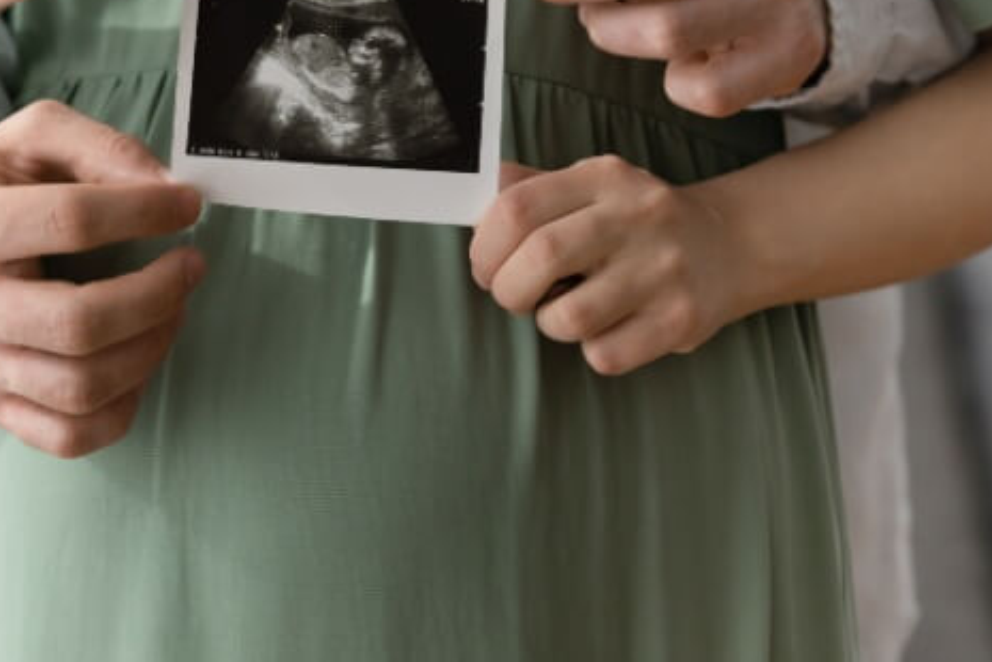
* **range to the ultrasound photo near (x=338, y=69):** 84.4 cm.
